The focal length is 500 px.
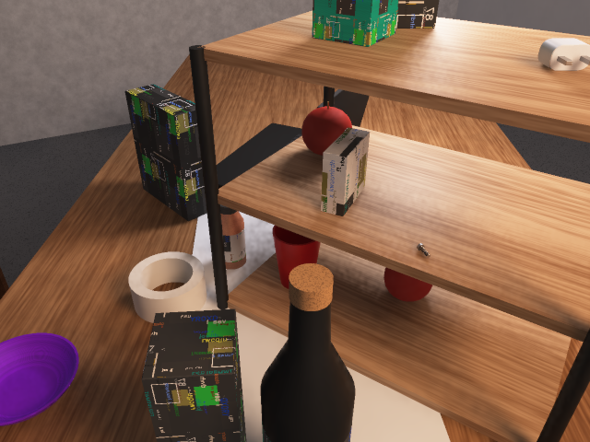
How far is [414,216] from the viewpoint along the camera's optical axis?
1.948 ft

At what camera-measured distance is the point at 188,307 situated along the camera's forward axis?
713 millimetres

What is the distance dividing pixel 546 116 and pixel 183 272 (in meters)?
0.559

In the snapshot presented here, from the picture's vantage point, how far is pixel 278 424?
376mm

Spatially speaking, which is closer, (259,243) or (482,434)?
(482,434)

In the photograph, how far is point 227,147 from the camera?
1.204 meters

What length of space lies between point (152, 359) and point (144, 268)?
1.186ft

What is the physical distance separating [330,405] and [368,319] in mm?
345

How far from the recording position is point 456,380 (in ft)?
2.027

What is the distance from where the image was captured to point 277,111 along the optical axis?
55.10 inches

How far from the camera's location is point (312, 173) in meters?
0.683

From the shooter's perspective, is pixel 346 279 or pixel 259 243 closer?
pixel 346 279

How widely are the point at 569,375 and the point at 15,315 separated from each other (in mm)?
716

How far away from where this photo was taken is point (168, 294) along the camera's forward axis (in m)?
0.694

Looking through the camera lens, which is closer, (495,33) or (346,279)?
(495,33)

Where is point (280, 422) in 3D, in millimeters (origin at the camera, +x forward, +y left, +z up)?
(374, 11, -151)

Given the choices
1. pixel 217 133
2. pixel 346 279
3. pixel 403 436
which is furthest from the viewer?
pixel 217 133

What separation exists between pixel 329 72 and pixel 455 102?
0.400 feet

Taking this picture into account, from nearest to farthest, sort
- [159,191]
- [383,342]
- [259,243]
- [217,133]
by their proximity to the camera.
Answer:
[383,342], [259,243], [159,191], [217,133]

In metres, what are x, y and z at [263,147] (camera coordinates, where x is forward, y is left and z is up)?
(1.172, 0.075, 0.172)

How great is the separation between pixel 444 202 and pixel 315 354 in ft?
1.110

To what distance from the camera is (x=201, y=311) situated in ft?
1.459

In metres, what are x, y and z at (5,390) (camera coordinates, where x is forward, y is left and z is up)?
(0.615, 0.356, -0.210)
